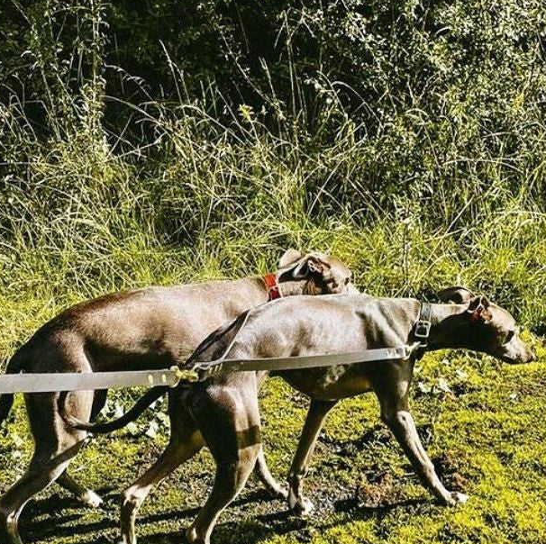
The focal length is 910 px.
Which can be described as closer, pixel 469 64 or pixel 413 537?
pixel 413 537

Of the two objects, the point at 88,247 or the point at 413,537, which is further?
the point at 88,247

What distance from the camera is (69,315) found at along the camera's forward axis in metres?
4.80

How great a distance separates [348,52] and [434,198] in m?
1.62

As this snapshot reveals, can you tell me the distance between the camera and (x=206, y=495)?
5.14 meters

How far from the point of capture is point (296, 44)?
8809mm

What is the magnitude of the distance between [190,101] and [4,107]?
1.71 m

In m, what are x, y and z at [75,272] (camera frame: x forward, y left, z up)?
(7.00, 1.53, 0.00)

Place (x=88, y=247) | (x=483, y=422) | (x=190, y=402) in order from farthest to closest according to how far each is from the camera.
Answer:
(x=88, y=247), (x=483, y=422), (x=190, y=402)

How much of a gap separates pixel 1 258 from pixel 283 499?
3.26 m

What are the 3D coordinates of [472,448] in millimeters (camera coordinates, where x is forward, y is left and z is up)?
(5575, -1223, -1080)

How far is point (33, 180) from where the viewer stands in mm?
7692

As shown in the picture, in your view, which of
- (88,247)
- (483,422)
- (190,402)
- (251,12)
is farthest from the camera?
(251,12)

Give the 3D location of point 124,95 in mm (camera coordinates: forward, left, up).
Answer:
(8942, 1457, 1730)

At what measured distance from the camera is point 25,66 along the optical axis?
320 inches

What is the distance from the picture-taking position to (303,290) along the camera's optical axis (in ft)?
18.6

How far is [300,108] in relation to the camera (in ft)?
28.7

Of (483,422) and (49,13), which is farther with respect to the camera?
(49,13)

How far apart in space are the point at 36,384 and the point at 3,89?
19.5 ft

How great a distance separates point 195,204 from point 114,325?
9.85 ft

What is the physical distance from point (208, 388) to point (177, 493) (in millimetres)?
1252

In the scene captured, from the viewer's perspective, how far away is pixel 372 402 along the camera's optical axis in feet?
20.1

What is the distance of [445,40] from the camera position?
26.1 feet
